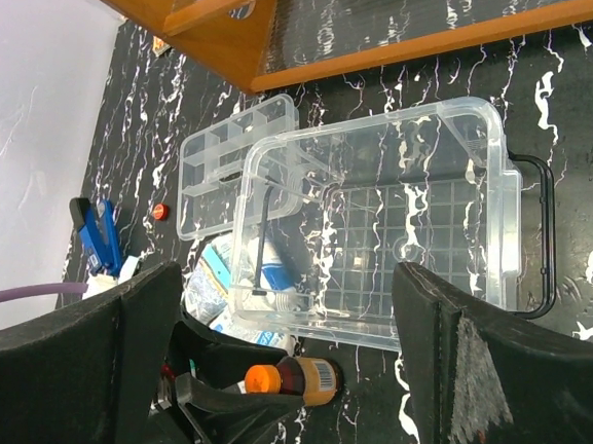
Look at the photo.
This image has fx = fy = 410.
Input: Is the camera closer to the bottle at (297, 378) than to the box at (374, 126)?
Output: no
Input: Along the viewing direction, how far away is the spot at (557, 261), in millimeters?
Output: 310 millimeters from the camera.
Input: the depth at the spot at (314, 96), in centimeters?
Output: It's roughly 49.8 centimeters from the lens.
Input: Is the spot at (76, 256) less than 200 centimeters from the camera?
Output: yes
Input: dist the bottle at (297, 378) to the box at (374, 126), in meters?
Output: Looks like 0.223 meters.
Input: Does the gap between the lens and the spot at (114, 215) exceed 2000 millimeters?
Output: no
